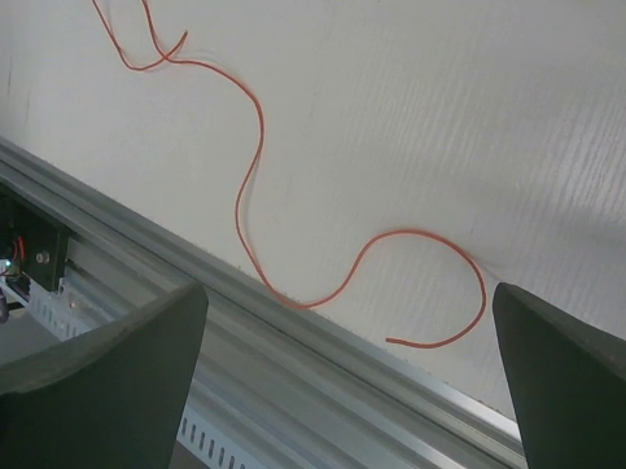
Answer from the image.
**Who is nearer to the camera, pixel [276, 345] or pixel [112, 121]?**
Pixel [276, 345]

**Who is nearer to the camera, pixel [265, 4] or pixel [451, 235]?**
Pixel [451, 235]

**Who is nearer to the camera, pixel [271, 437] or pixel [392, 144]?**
Pixel [392, 144]

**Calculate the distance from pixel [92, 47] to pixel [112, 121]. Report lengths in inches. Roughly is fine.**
3 inches

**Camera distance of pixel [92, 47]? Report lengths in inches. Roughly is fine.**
18 inches

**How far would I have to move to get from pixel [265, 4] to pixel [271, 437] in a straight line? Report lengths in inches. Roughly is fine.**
12 inches

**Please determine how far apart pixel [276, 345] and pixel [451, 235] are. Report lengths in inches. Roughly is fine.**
6 inches

